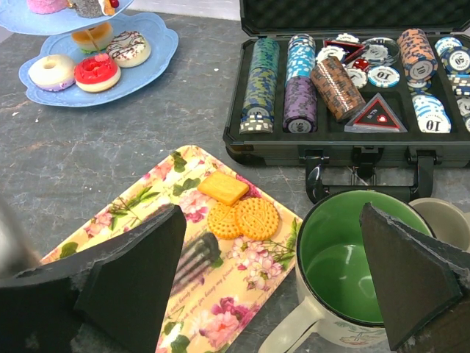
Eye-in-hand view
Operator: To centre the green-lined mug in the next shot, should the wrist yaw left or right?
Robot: right
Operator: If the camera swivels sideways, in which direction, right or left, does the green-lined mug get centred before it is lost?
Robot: right
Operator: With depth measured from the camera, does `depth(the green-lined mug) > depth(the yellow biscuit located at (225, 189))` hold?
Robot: no
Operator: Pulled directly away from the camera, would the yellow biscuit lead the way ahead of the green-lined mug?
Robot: yes
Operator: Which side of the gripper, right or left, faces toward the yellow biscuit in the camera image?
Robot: left
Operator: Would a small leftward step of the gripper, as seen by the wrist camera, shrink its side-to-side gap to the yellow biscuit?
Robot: yes
